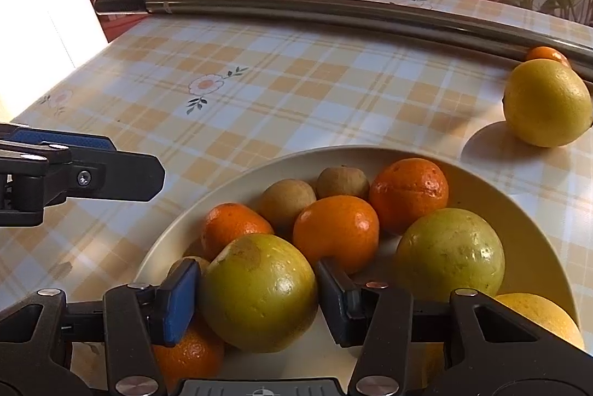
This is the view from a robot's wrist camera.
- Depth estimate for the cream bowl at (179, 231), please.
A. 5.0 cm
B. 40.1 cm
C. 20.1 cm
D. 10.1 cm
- C
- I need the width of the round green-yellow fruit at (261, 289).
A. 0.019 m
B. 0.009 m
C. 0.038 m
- C
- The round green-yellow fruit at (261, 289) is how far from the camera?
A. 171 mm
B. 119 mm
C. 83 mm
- B
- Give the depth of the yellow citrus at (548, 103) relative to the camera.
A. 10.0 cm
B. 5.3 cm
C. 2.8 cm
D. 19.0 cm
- D
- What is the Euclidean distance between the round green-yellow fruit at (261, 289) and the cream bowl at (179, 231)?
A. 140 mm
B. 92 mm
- B
